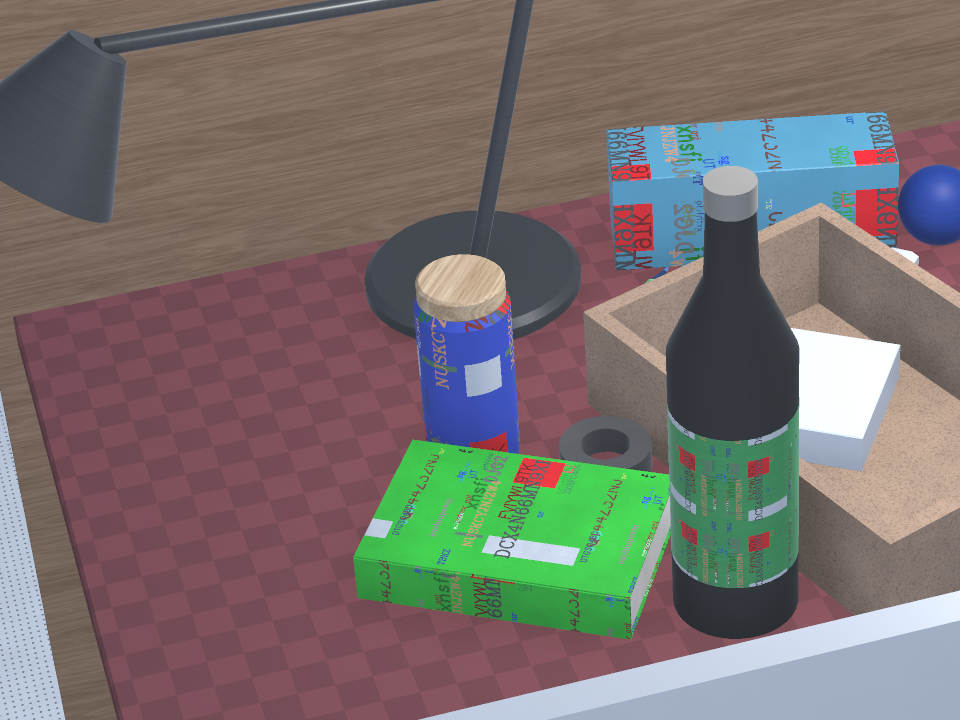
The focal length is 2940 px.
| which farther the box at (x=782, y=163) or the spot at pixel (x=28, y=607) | spot at pixel (x=28, y=607) |
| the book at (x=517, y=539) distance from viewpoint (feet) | 6 |
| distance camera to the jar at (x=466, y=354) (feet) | 6 |
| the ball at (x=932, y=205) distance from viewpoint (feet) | 7 |
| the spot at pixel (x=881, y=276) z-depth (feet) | 6 |
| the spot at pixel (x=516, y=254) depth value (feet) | 7 |
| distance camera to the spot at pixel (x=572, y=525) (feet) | 6 |
